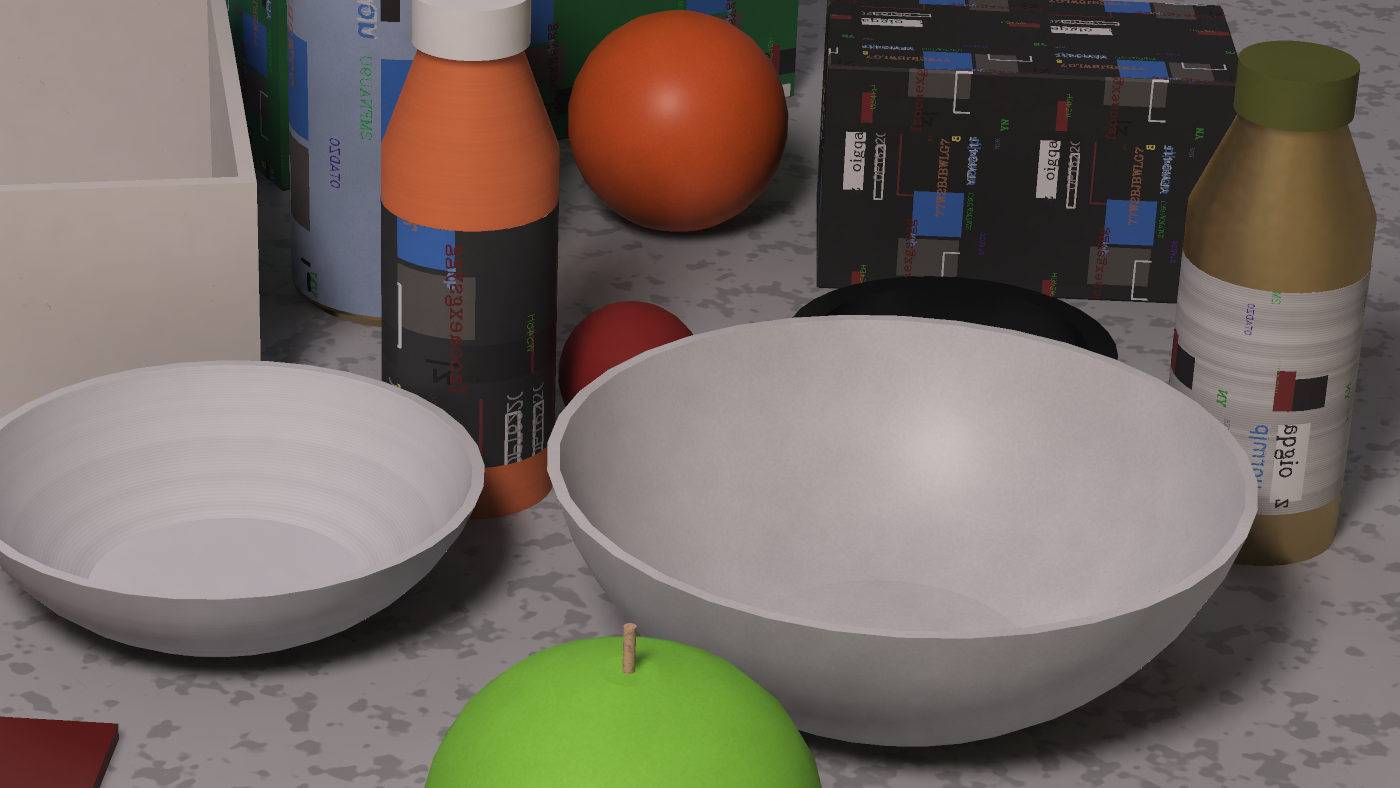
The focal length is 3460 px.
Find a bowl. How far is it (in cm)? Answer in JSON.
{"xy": [229, 502], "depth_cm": 89.4}
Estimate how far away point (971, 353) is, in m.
0.892
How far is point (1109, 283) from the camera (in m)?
1.042
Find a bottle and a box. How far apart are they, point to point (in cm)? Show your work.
Bottle: pixel (474, 241), depth: about 87.0 cm
Box: pixel (1018, 141), depth: about 102.3 cm
Difference across the image: about 15.5 cm
Depth difference = 102.3 - 87.0 = 15.3 cm
Distance = sqrt(difference across the image^2 + depth difference^2) = sqrt(15.5^2 + 15.3^2) = 21.8 cm
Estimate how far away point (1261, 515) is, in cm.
89.0
